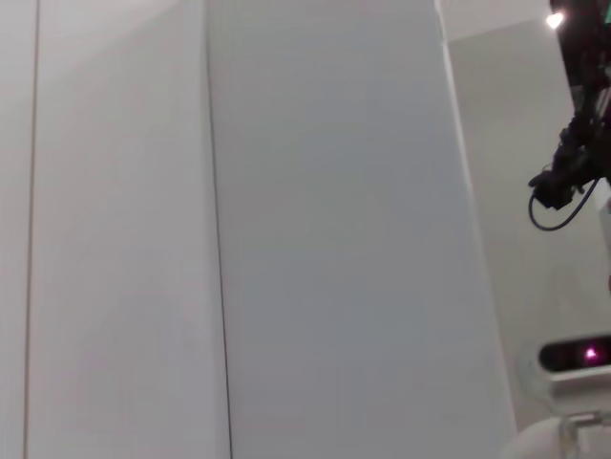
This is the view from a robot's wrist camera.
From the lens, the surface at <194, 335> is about 76 centimeters away.
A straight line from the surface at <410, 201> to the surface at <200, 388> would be 36 centimeters long.
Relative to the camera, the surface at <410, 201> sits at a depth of 72 centimeters.
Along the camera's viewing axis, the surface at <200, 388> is 75 centimeters out.
